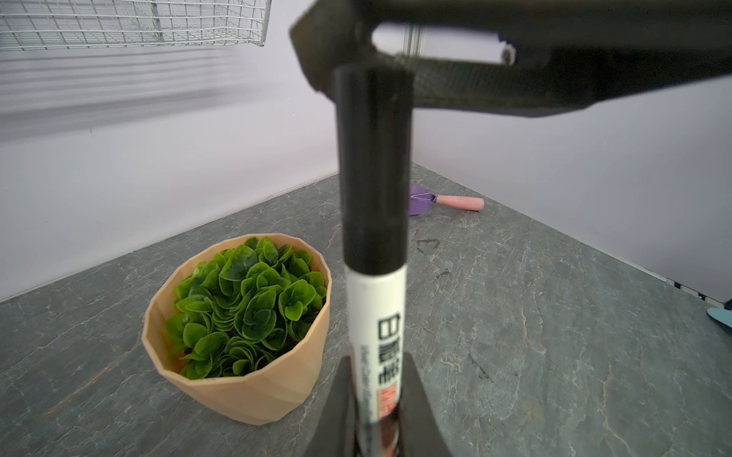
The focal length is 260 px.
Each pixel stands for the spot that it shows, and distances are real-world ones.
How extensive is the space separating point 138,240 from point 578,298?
68.9 centimetres

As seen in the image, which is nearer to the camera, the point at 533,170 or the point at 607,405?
the point at 607,405

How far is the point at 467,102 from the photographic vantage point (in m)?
0.063

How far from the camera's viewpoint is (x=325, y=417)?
0.204ft

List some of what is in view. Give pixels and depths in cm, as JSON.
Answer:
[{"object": "dark printed label", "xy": [376, 301], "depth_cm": 5.3}]

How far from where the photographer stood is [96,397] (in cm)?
25.3

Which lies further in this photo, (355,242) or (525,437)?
(525,437)

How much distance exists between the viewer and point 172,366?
0.185 meters

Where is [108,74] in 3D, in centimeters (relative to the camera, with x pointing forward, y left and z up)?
(33.1, 33.9, 18.1)

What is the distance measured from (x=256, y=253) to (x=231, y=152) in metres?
0.307

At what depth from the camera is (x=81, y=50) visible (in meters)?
0.310

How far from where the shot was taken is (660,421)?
0.266 metres

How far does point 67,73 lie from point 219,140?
0.572 ft

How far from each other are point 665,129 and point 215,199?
0.756 metres

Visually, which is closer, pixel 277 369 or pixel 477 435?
pixel 277 369

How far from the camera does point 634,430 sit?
0.846ft

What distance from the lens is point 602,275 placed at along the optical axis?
1.370 feet

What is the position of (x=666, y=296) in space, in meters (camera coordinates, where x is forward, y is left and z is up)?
(0.393, -0.452, -0.103)
